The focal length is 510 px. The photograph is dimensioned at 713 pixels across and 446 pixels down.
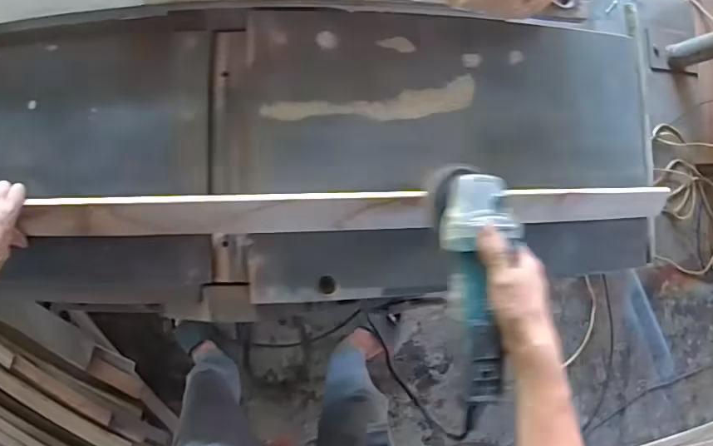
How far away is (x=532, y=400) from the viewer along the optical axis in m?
0.456

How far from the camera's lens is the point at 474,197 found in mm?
539

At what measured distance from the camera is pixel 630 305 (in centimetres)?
155.4

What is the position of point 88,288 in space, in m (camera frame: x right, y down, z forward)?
(-0.374, 0.096, 0.638)

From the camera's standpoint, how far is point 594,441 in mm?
1552

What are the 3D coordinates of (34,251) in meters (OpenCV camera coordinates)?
(-0.448, 0.048, 0.607)

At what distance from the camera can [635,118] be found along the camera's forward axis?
683 mm

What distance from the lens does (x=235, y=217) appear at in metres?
0.579

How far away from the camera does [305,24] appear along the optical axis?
0.609 meters

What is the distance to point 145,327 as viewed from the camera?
148.7 cm

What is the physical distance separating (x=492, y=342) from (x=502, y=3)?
1.211ft

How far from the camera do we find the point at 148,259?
1.970 feet

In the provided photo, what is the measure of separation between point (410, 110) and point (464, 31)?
0.137m

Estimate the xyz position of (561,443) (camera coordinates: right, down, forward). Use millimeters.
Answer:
(191, 216, 432)
